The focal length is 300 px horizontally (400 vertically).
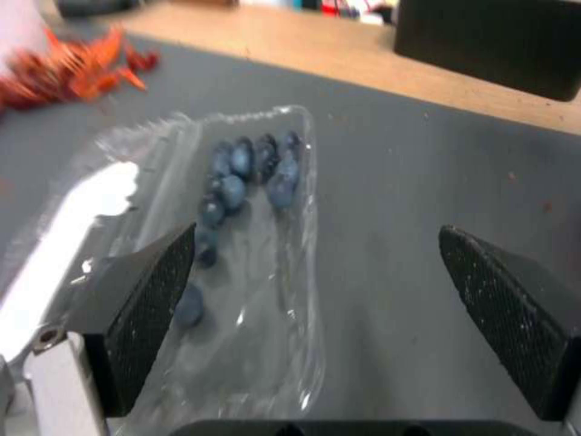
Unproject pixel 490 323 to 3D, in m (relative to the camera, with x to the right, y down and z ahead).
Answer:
(0.062, 0.024, 0.091)

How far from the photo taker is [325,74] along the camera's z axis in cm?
39.8

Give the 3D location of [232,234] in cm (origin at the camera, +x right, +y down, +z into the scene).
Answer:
(-4.5, 0.8, 21.9)

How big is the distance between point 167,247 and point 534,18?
1.449 feet

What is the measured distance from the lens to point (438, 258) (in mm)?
205

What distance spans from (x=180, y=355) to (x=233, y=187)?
101mm

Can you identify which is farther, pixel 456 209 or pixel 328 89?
pixel 328 89

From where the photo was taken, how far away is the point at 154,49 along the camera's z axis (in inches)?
17.93

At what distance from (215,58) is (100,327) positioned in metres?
0.422

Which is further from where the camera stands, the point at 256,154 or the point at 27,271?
the point at 256,154

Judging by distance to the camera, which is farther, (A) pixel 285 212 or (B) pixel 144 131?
(B) pixel 144 131

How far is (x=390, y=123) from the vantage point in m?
0.318

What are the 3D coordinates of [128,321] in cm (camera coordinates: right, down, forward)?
(-4.2, 1.9, 7.4)

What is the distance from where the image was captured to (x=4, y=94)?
32.0cm

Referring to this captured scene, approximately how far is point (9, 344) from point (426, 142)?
34.3 cm

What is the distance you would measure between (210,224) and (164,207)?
47mm

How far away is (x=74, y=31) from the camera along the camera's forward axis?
494 mm

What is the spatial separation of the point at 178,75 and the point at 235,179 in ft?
0.750

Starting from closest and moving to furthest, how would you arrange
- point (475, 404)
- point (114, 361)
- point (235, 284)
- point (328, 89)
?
1. point (114, 361)
2. point (475, 404)
3. point (235, 284)
4. point (328, 89)

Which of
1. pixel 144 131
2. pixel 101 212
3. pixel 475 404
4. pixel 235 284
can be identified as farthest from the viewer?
pixel 144 131

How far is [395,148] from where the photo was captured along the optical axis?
0.289m

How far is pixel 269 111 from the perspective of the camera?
0.336m

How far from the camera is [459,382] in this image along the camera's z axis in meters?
0.155
